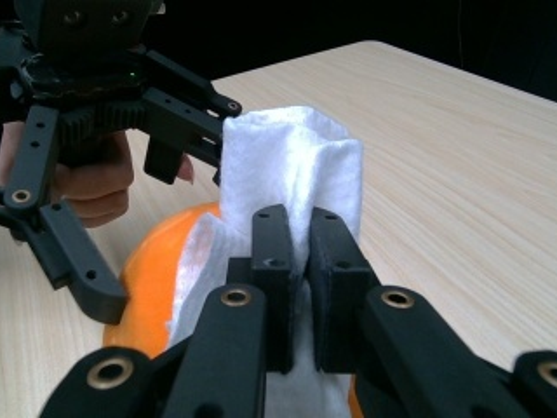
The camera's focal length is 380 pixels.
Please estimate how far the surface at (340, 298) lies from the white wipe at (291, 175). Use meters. roughly 0.042 meters
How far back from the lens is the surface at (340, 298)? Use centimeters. roughly 7.5 centimeters
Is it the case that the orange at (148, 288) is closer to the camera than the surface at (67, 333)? yes
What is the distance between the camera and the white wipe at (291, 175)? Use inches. roughly 4.2 inches
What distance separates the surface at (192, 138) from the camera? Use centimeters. roughly 17.4 centimeters
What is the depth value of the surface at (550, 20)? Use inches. roughly 52.2 inches
